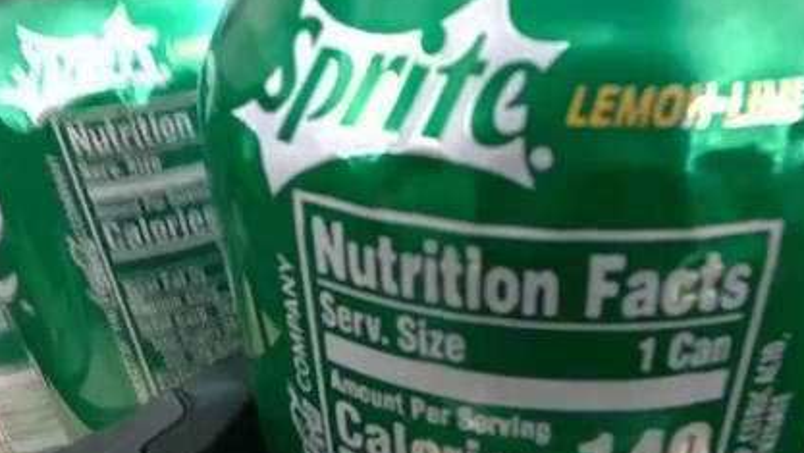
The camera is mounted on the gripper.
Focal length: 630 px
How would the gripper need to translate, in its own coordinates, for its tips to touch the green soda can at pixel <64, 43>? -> 8.7 centimeters to the left, then 4.9 centimeters up, then 2.7 centimeters forward
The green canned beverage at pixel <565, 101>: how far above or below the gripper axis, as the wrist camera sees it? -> 4.9 centimeters up
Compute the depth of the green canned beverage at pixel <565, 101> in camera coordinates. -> 4.3 centimeters
